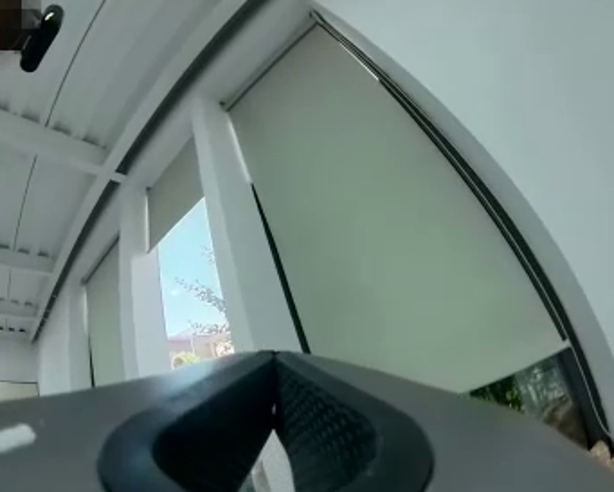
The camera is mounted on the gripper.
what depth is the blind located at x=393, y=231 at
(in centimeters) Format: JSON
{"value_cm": 82.2}
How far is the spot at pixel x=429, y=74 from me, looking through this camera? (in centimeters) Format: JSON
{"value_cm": 57.3}
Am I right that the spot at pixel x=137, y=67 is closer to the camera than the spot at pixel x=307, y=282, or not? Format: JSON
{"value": false}
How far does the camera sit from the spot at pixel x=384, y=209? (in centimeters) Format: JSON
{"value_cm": 84.5}
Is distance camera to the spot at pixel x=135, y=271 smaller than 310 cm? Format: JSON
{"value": true}
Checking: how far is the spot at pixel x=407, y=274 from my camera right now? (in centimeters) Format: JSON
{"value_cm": 78.0}
